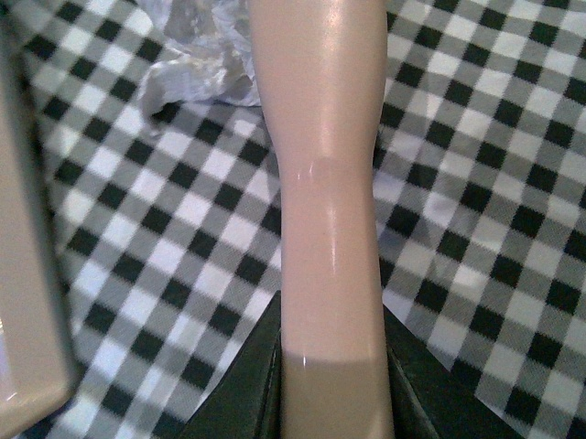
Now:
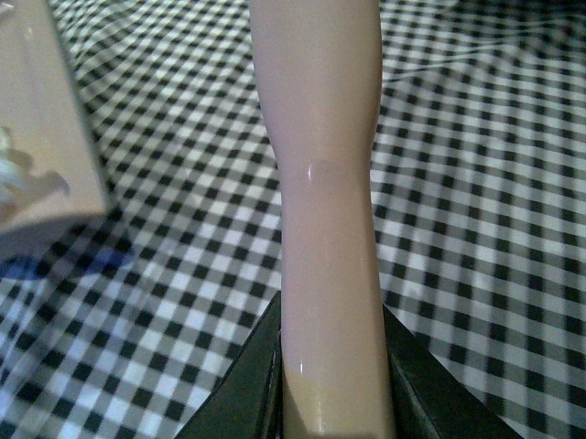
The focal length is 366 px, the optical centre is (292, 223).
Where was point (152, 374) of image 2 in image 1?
out of view
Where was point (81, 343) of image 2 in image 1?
out of view
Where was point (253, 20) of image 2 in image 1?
moved
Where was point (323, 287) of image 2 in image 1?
moved
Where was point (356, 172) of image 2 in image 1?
moved
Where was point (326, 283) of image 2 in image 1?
moved
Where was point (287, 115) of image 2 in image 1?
moved
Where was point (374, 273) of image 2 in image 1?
on the gripper
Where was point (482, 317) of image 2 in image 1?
out of view
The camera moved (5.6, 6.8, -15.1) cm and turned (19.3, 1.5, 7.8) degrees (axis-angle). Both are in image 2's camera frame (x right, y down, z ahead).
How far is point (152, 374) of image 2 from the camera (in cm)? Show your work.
Match in image 1: out of view, so can't triangulate
Depth ≈ 21.7 cm
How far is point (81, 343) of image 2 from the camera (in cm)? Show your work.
Match in image 1: out of view, so can't triangulate
Depth ≈ 22.6 cm
